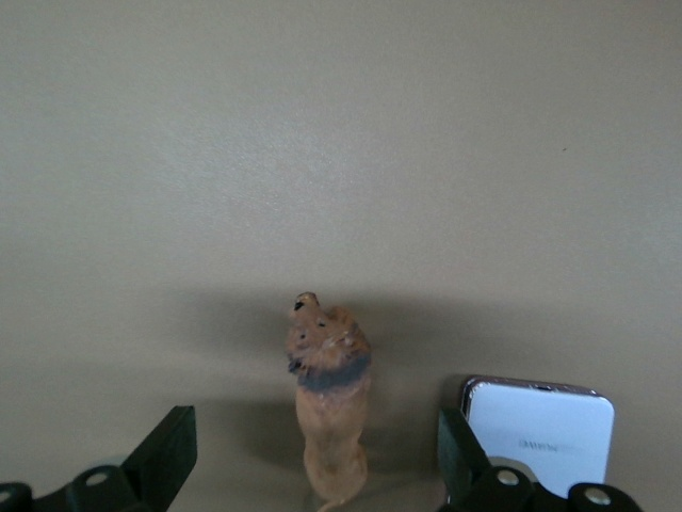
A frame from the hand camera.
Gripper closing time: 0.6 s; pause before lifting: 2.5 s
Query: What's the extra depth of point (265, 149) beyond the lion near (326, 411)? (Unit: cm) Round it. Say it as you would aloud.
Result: four centimetres
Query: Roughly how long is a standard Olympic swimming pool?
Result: A standard Olympic swimming pool is 50 metres long.
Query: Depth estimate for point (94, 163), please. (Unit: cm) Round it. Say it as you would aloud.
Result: twenty-one centimetres
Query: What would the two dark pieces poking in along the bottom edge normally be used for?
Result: They are normally used to grip and pick things up.
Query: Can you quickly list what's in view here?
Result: Lion figurine, white rounded device, dark gripper fingers
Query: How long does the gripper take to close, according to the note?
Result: The gripper takes 0.6 s to close.
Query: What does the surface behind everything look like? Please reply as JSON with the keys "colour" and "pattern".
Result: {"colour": "beige-grey", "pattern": "plain"}
